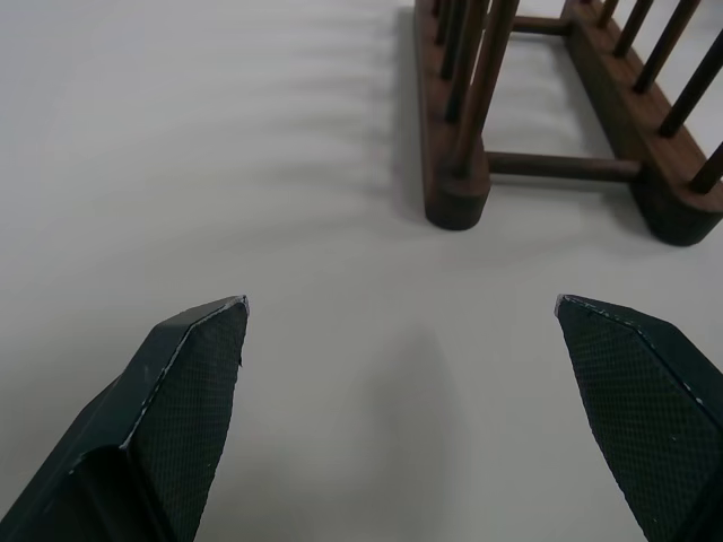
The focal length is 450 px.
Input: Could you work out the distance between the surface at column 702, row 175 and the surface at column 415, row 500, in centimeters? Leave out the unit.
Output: 16.3
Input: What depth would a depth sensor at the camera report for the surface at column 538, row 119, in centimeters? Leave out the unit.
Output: 23.7
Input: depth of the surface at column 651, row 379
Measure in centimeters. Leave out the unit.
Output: 7.0
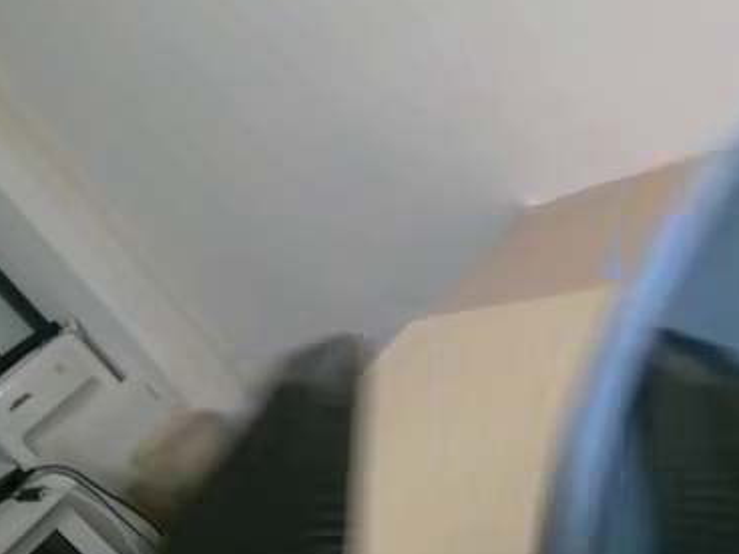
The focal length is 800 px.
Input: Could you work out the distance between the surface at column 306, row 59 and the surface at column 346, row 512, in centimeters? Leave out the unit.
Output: 87.4
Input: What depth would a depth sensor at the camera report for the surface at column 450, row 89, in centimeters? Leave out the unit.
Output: 80.8
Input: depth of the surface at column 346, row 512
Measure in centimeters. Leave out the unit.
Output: 6.7
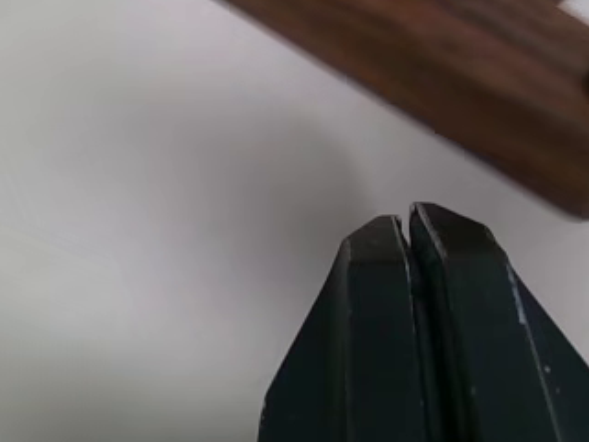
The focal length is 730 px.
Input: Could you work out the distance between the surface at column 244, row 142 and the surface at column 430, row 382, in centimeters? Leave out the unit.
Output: 6.8
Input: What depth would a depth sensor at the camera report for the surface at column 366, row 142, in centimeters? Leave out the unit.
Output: 12.7
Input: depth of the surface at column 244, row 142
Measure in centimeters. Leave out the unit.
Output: 12.5
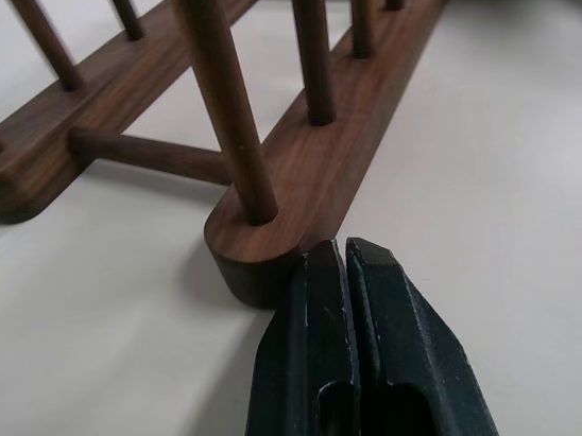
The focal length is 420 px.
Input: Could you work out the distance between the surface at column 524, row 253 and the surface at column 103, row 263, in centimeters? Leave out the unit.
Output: 11.2
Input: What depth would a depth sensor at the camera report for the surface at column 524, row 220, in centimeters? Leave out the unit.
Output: 10.9
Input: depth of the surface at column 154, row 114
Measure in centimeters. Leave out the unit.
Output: 17.1
